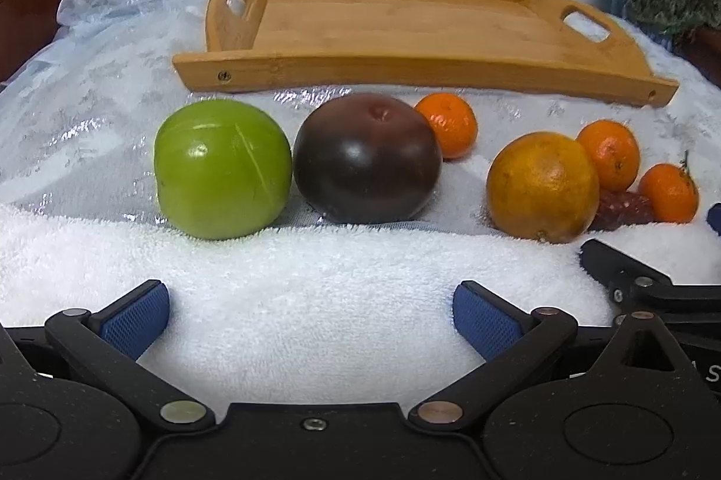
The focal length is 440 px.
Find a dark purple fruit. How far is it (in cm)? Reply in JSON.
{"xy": [368, 157], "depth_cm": 17.4}
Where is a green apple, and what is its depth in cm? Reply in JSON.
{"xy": [223, 169], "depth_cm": 15.5}
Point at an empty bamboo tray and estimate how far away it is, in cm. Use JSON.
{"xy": [410, 21], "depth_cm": 36.3}
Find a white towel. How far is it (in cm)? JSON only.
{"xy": [305, 279], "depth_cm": 14.9}
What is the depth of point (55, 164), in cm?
22.5
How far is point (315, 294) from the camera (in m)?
0.145
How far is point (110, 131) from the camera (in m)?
0.246
